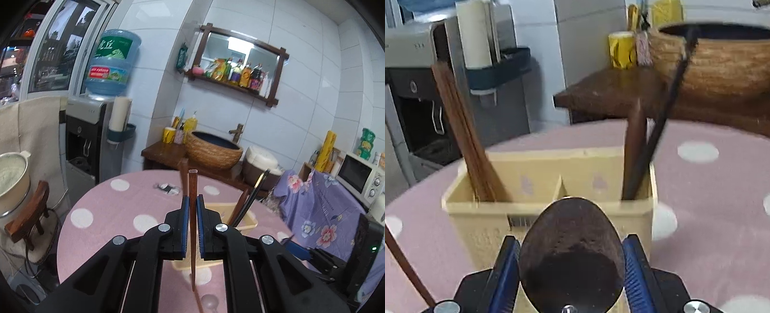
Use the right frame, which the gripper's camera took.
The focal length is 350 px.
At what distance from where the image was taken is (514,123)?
1045mm

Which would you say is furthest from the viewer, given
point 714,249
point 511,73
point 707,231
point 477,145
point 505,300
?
point 511,73

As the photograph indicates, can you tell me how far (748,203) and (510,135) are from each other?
2.521 ft

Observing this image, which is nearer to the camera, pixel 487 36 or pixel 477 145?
pixel 477 145

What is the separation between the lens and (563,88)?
959mm

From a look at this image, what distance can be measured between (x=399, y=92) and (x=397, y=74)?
6.1 centimetres

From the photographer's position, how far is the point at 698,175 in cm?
48.8

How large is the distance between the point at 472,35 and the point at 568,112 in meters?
0.362

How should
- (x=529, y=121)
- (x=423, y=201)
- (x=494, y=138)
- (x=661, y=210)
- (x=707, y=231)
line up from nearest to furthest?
(x=707, y=231), (x=661, y=210), (x=423, y=201), (x=494, y=138), (x=529, y=121)

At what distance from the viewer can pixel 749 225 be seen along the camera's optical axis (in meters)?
0.377

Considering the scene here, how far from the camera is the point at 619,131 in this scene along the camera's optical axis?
65.1cm

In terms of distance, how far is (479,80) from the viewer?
31.61 inches

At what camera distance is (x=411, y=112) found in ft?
3.239

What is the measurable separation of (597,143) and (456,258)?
323 mm

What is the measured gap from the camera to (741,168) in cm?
48.6

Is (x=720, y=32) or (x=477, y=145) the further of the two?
(x=720, y=32)

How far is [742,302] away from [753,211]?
148 mm

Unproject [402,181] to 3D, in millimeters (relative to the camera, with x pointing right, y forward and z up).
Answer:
(-600, 1078, -87)

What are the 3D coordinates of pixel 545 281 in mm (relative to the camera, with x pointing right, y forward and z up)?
(-10, 110, -42)

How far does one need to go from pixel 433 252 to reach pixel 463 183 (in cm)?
20.9

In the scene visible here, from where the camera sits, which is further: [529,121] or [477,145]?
[529,121]

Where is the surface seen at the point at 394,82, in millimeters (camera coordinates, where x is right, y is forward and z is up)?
(-546, 917, 222)

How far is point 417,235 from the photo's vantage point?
17.10 inches
